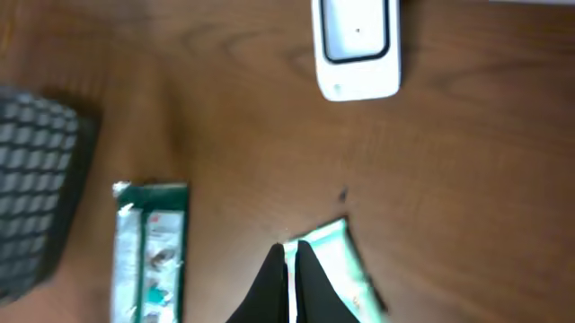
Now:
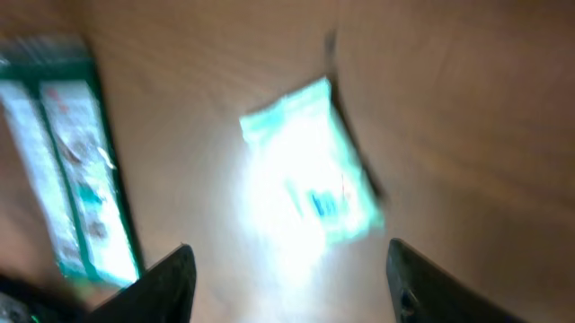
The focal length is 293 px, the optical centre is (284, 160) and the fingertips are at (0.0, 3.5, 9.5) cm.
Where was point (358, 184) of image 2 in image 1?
[365, 296]
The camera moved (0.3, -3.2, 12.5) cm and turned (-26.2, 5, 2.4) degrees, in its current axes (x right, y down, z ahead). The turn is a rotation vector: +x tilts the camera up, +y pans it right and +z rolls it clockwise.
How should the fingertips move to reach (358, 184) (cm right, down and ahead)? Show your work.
Same point in image 1: (365, 296)
Lens distortion: small, but the point shifts too little to triangulate reliably
Estimated depth: about 26.3 cm
Right of the camera = (x - centre x) * depth / focal length = (358 - 284) * 26.3 / 293 = 6.6 cm
Down from the camera = (y - centre y) * depth / focal length = (184 - 160) * 26.3 / 293 = 2.2 cm
From the fingertips = (right, down, depth) - fingertips = (6.6, 2.2, 26.3) - (0.0, 3.5, 9.5) = (6.6, -1.3, 16.8) cm
Between the fingers? no
